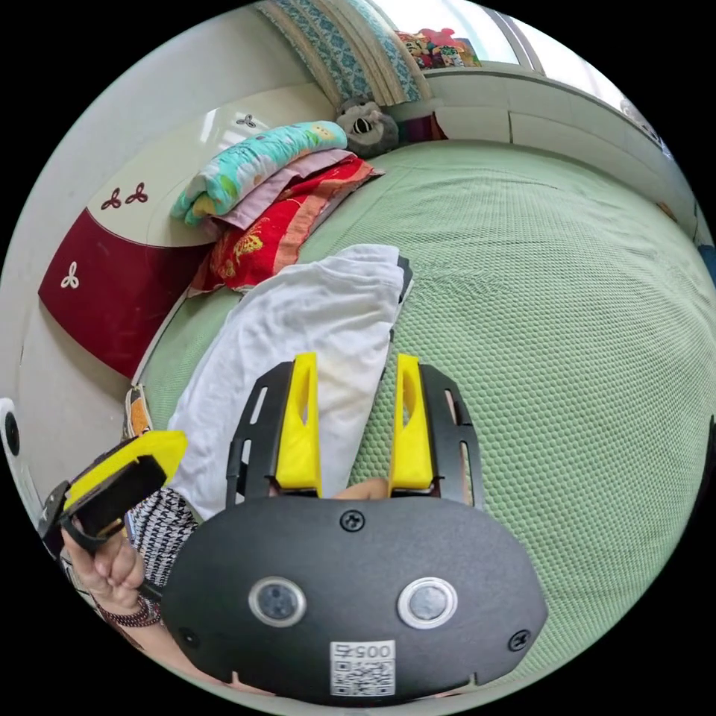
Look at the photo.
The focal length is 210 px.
nearest to cam (the surface at (x=447, y=286)|the surface at (x=429, y=221)) ... the surface at (x=447, y=286)
nearer item, the surface at (x=445, y=217) vs the surface at (x=476, y=227) ... the surface at (x=476, y=227)
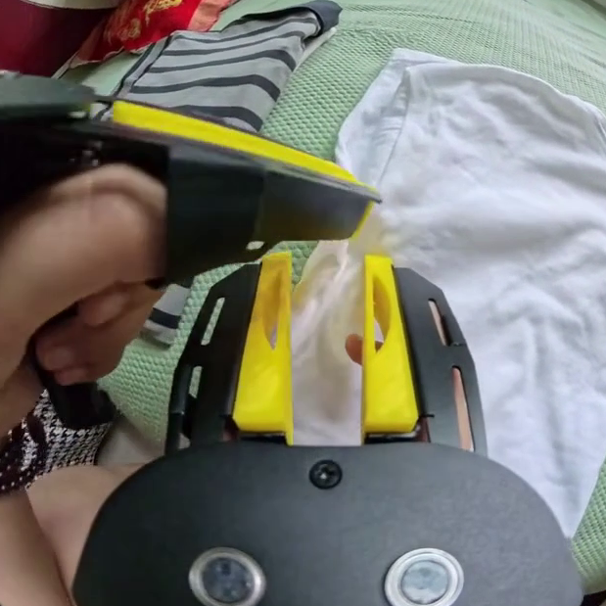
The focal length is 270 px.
nearest to cam (the surface at (x=532, y=250)|the surface at (x=176, y=101)) ... the surface at (x=532, y=250)
nearer item, the surface at (x=310, y=453) vs the surface at (x=572, y=347) ... the surface at (x=310, y=453)
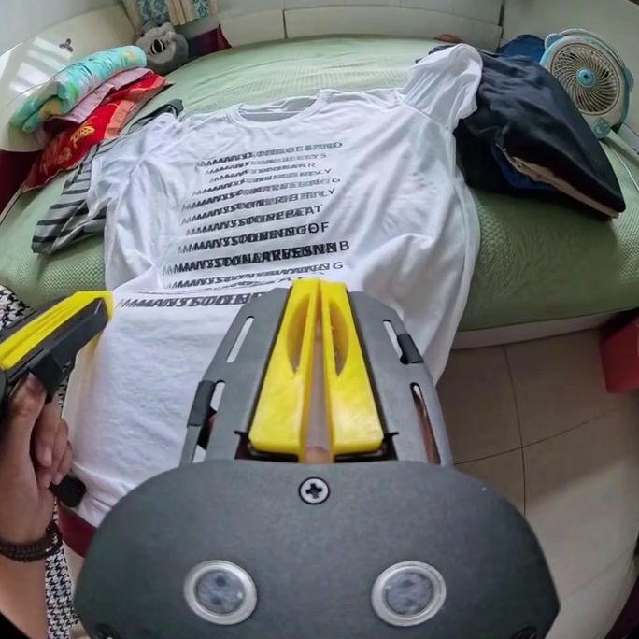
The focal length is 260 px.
nearest to cam (the surface at (x=139, y=229)|the surface at (x=519, y=266)) ... the surface at (x=519, y=266)
nearer item, the surface at (x=180, y=156) vs the surface at (x=466, y=318) ... the surface at (x=466, y=318)
